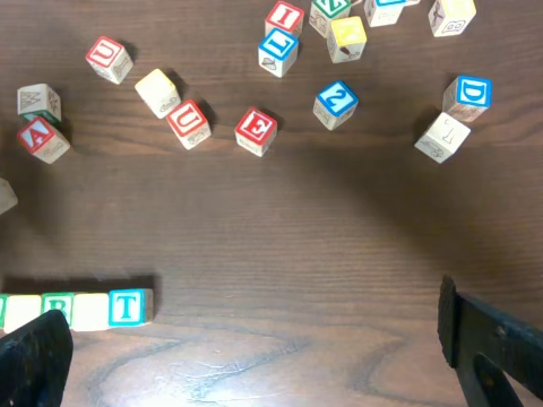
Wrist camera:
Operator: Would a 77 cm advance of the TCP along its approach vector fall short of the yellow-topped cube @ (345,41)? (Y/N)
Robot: N
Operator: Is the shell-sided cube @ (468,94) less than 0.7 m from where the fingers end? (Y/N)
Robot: Y
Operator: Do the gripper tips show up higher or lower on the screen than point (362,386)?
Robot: higher
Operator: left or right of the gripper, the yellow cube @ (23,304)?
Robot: left
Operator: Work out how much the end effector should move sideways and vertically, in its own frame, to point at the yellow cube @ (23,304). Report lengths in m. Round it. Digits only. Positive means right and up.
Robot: (-0.19, -0.14)
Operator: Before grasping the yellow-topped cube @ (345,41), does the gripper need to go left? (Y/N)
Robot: N
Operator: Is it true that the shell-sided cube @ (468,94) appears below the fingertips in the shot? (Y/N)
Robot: N
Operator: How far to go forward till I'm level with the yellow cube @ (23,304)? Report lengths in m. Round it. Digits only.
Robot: 0.17
